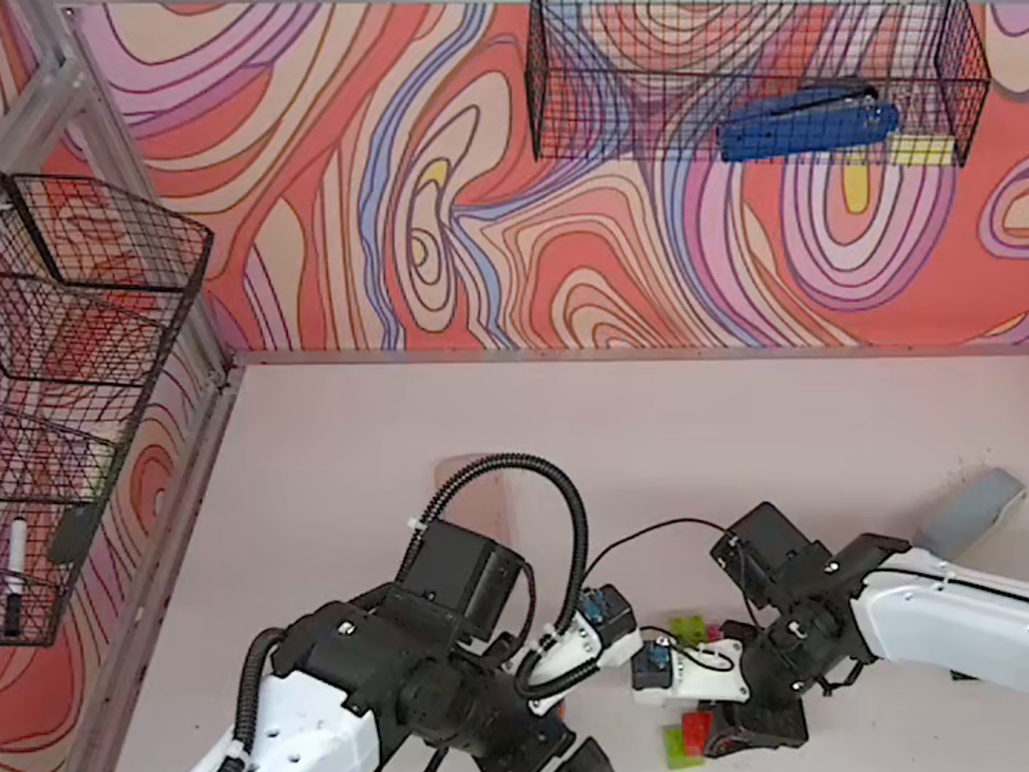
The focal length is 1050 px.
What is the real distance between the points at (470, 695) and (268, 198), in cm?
68.6
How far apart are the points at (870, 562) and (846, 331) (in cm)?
59.0
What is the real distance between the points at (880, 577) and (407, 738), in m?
0.308
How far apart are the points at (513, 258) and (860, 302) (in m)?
0.399
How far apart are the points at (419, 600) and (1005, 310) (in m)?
0.845
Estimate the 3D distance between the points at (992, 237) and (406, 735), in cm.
86.1
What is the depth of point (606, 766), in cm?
69.9
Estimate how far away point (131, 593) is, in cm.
108.3
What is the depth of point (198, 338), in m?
1.206
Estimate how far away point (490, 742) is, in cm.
67.1
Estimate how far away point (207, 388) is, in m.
1.249
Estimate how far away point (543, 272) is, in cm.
117.9
